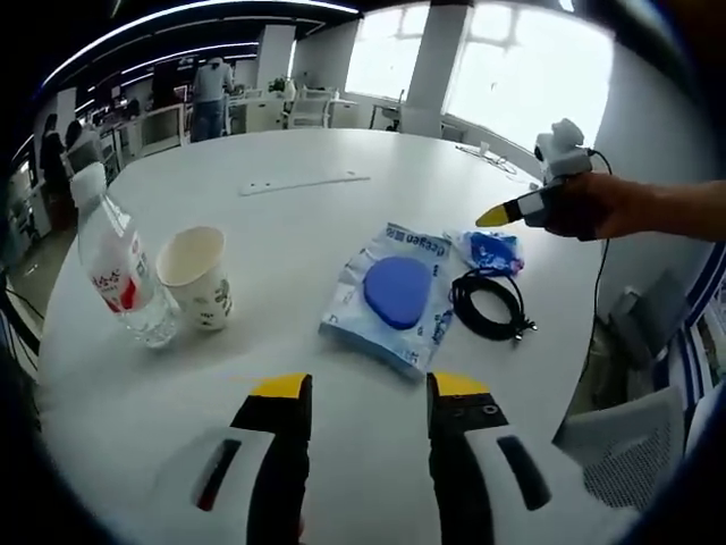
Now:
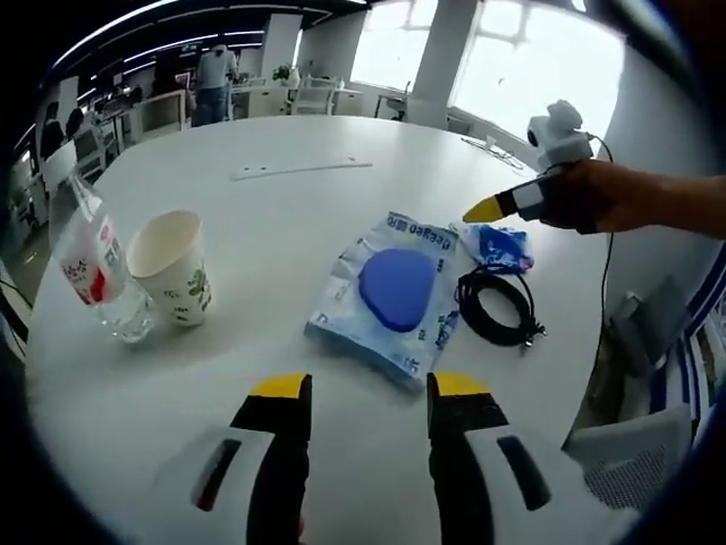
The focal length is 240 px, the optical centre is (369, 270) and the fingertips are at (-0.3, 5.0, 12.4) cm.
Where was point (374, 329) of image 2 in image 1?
[379, 327]
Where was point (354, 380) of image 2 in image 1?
[362, 372]
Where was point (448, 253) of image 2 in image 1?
[443, 259]
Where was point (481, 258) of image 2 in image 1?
[473, 262]
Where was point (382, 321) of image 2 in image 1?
[385, 321]
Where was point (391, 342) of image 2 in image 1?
[393, 338]
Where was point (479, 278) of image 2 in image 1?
[471, 281]
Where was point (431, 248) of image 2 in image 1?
[427, 255]
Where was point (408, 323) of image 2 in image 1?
[408, 321]
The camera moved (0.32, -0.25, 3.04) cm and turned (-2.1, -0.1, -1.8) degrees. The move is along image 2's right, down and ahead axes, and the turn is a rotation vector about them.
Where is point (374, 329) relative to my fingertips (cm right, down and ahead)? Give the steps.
In image 1: (379, 327)
Lens distortion: small
Corrected for the turn = (379, 327) rotated by (2.1, 0.1, 1.8) degrees = (378, 318)
Disparity in y = 318 - 329 = -11 px
Pixels from centre = 318 - 270 = 48 px
Depth = (focal length · move down - pixels from centre · move ahead) / disparity = (240 · (-0.25) - 48 · 3.04) / (-11) = (-60 - 145.92) / (-11) = -205.92 / (-11) = 18.7 cm
Right of the camera = (x - centre x) · depth / focal length = (374 - 369) · 18.7 / 240 = 0.4 cm
Down from the camera = (y - centre y) · depth / focal length = (329 - 270) · 18.7 / 240 = 4.6 cm
From the fingertips = (right, down, depth) - fingertips = (0.4, 4.6, 18.7) - (-0.3, 5.0, 12.4) = (0.7, -0.4, 6.3) cm
If I closed now, would that point be between the fingertips? no
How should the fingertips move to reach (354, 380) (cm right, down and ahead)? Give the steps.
In image 1: (362, 372)
Lens distortion: too large to triangulate
Depth by eye ≈ 16.8 cm
Right of the camera ≈ -1.2 cm
Down from the camera ≈ 8.4 cm
From the fingertips = (right, down, depth) - fingertips = (-1.2, 8.4, 16.8) - (-0.3, 5.0, 12.4) = (-0.9, 3.4, 4.4) cm
If I closed now, would that point be between the fingertips? no
